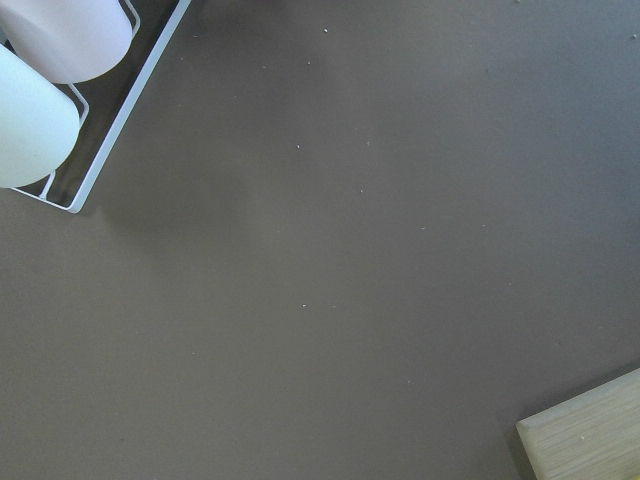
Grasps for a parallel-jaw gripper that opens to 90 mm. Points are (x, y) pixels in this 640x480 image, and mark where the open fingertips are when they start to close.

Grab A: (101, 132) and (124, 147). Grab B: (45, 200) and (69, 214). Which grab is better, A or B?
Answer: A

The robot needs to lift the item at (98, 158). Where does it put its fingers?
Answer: [[106, 118], [134, 129]]

